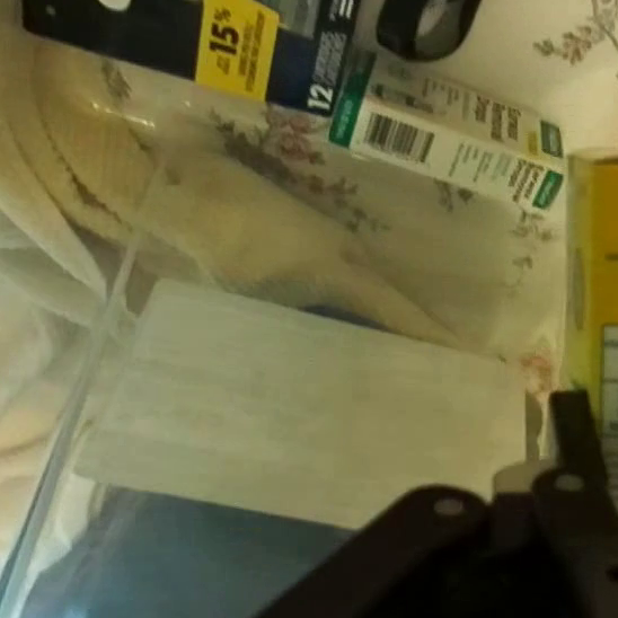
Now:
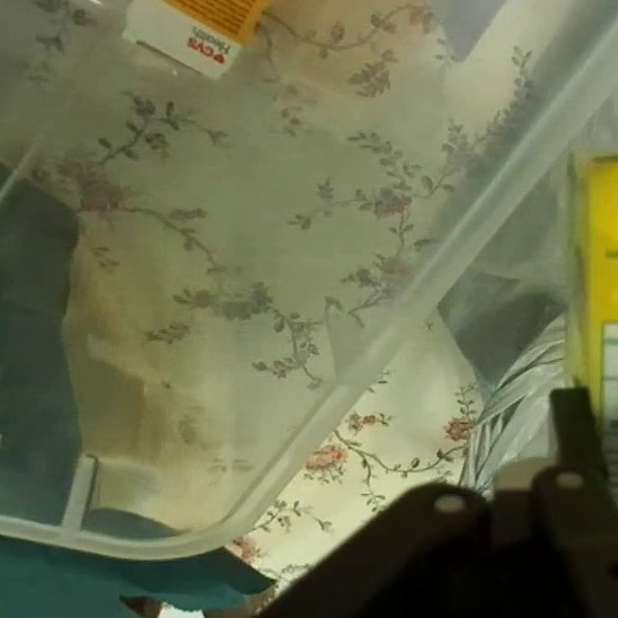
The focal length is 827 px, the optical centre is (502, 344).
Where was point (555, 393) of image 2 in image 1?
on the gripper
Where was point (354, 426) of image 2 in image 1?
out of view
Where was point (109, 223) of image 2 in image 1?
hidden
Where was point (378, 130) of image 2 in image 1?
out of view
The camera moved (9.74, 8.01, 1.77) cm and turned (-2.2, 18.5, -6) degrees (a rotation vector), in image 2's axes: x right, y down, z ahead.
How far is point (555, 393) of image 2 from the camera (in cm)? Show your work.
Match in image 1: it moves with the camera, so can't triangulate
Estimated depth ≈ 16.4 cm
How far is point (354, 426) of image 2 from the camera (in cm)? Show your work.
Match in image 1: out of view, so can't triangulate
Estimated depth ≈ 62.1 cm
